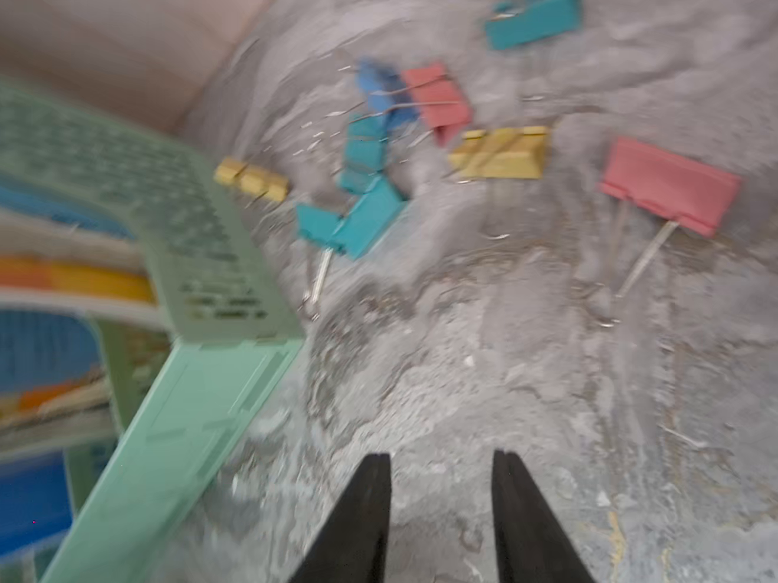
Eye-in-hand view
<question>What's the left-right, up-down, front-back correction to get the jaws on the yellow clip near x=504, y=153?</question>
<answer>right by 3.1 centimetres, up by 3.4 centimetres, forward by 15.5 centimetres</answer>
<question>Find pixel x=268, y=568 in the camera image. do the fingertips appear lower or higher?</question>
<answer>higher</answer>
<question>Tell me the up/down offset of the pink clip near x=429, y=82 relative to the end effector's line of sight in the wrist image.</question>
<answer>up by 6.3 centimetres</answer>
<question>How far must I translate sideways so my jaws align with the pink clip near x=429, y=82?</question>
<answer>left by 1.2 centimetres</answer>
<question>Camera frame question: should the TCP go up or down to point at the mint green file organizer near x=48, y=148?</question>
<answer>up</answer>
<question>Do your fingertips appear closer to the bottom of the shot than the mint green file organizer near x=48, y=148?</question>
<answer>yes</answer>
